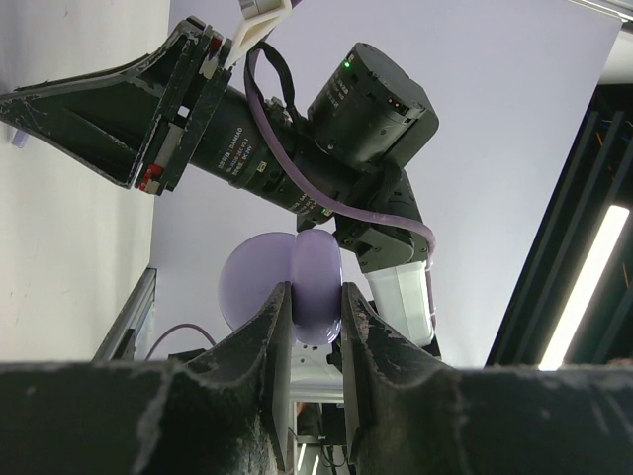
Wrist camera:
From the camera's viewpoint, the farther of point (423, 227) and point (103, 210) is point (103, 210).
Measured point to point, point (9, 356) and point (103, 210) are 20 cm apart.
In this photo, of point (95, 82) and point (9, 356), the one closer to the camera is point (95, 82).
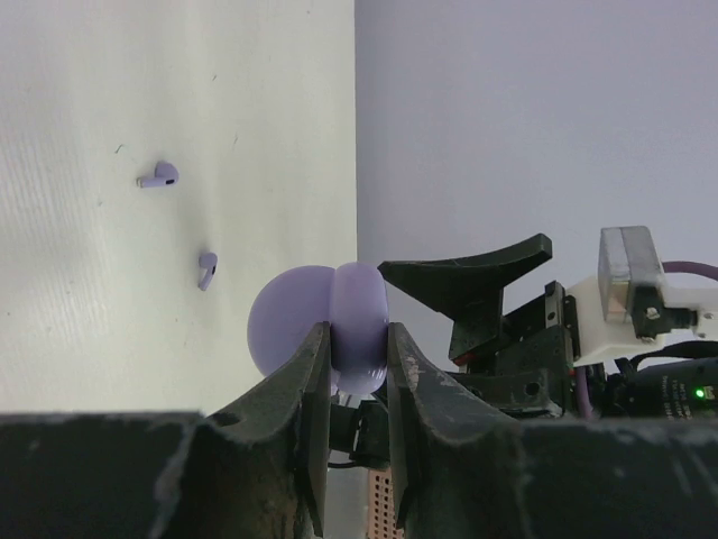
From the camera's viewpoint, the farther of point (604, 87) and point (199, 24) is point (604, 87).
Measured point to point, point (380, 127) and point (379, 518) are 88 cm apart.
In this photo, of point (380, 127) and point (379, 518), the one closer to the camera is point (380, 127).
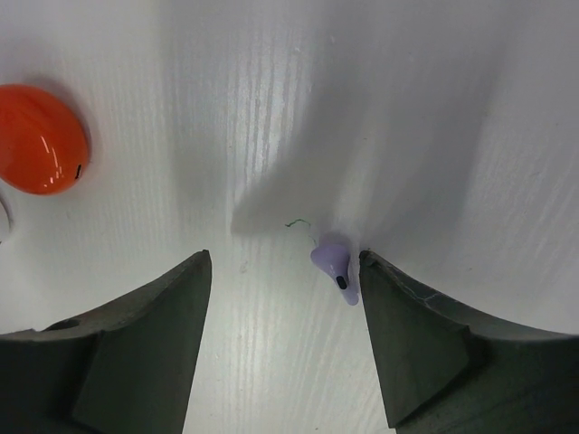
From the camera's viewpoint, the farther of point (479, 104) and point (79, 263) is point (79, 263).
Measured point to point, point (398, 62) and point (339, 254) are 8 cm apart.
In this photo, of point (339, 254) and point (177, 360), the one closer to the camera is point (177, 360).
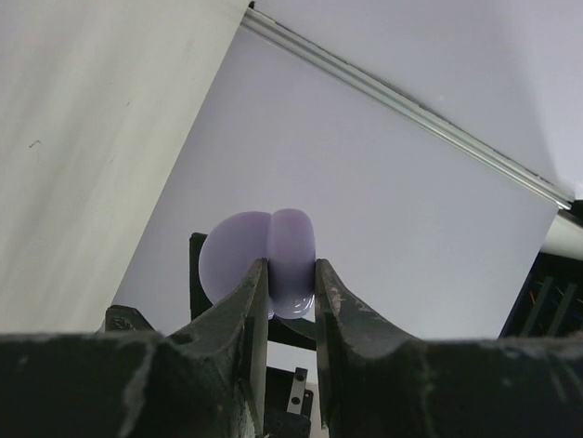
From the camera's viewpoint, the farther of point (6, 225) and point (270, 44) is point (270, 44).
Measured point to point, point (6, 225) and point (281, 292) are 17 cm apart.
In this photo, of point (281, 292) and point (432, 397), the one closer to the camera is point (432, 397).
